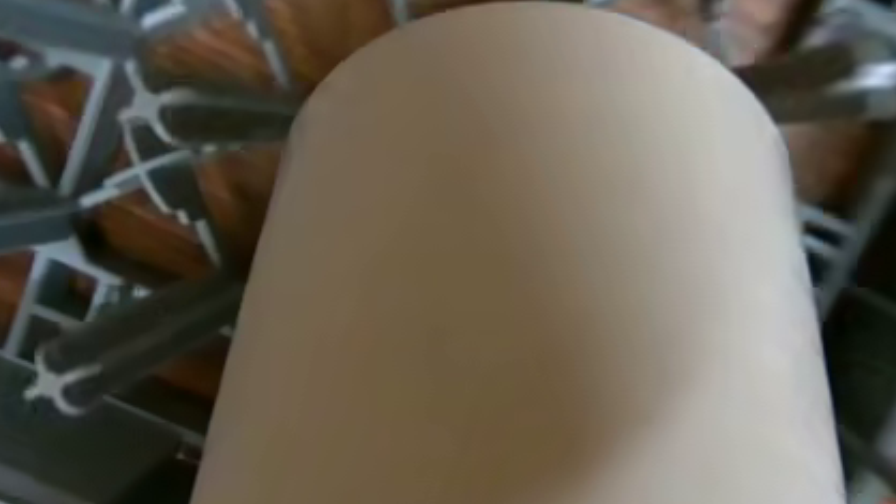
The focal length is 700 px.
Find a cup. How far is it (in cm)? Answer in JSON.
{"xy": [515, 305], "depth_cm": 6.1}
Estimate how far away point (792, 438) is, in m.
0.066
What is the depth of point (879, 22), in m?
0.168
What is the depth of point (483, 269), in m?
0.063
